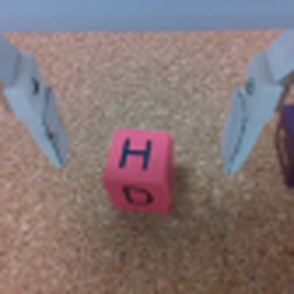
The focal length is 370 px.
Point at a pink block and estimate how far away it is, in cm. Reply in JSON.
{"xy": [141, 173], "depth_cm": 19.7}
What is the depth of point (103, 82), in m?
0.303
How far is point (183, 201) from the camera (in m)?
0.231
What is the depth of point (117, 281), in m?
0.206
